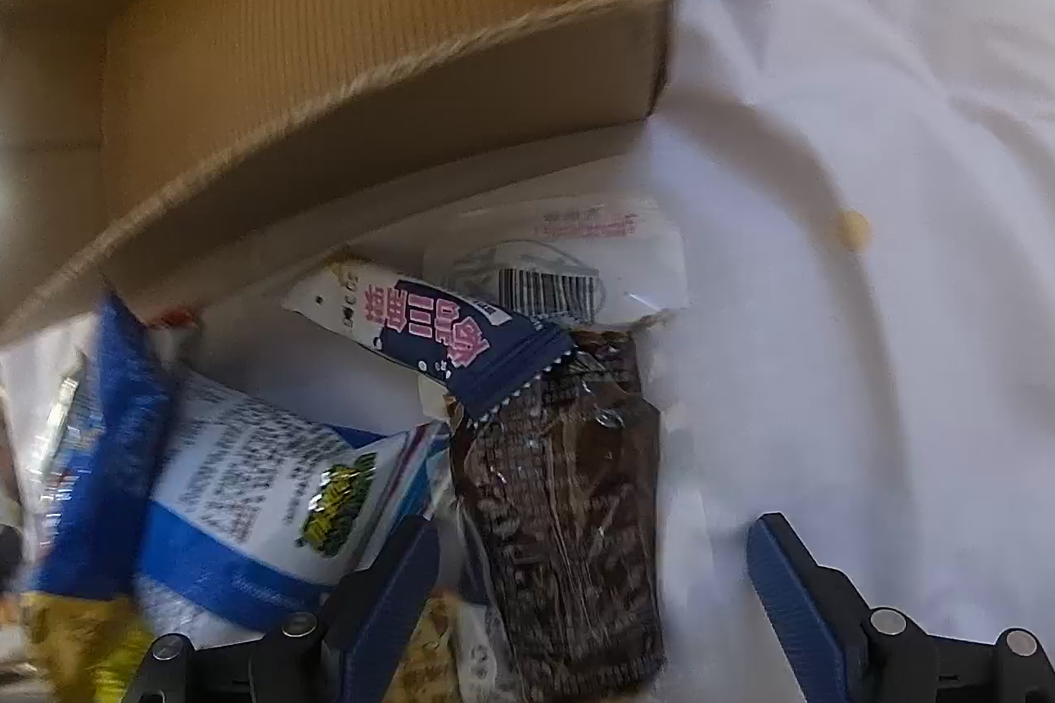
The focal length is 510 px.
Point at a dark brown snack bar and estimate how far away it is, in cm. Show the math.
Location: (556, 479)
Edges: (483, 550), (655, 495)
Span in pixels = √((655 − 483)² + (550 − 495)²) = 181 px
Physical span ≈ 4.3 cm
Depth = focal length × physical span / span in pixels = 510 × 4.3 / 181 = 12.1 cm
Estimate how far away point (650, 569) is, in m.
0.12
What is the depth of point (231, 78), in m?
0.14
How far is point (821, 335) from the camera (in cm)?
12.5
